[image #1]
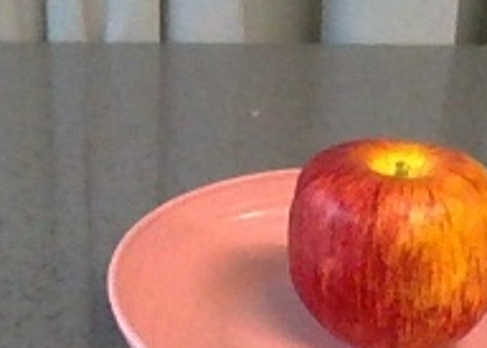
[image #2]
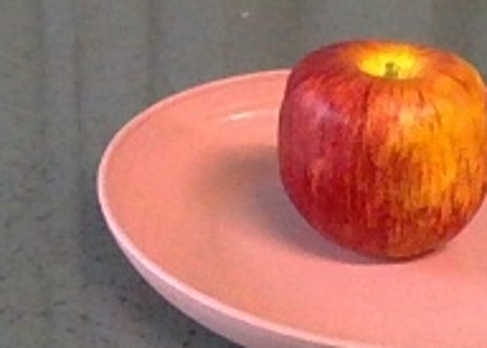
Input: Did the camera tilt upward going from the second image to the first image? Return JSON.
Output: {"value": "yes"}
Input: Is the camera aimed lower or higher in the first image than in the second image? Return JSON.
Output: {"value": "higher"}
